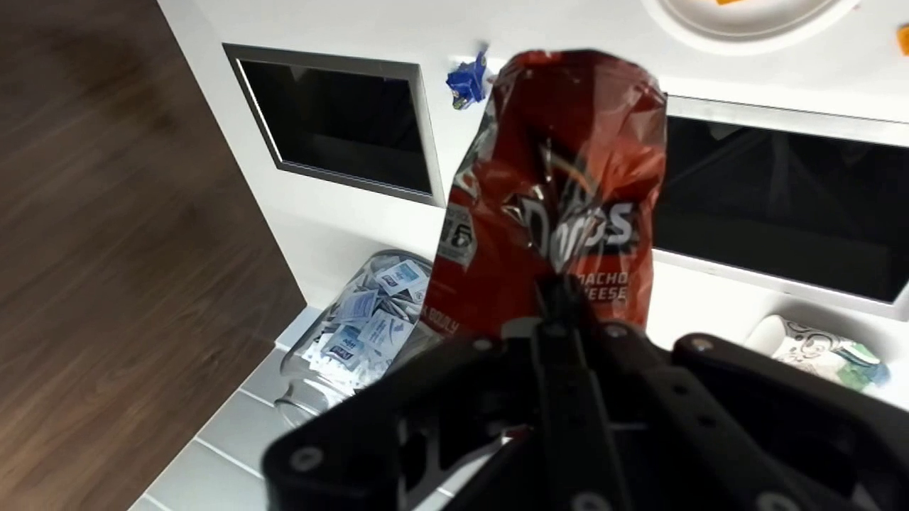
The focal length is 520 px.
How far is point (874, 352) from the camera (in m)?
0.492
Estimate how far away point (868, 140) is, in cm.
37.3
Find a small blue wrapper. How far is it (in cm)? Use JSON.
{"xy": [465, 79], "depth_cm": 49.6}
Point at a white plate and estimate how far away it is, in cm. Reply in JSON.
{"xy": [746, 27], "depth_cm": 35.8}
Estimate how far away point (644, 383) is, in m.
0.099
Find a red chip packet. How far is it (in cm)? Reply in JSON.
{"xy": [557, 183], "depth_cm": 15.3}
